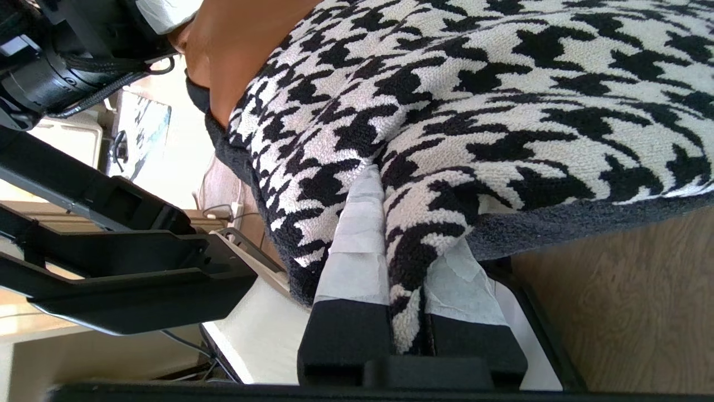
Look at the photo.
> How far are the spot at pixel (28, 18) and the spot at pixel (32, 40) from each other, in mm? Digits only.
16
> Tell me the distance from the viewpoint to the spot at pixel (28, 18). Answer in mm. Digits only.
292
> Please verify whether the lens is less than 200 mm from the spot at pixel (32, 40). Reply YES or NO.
NO
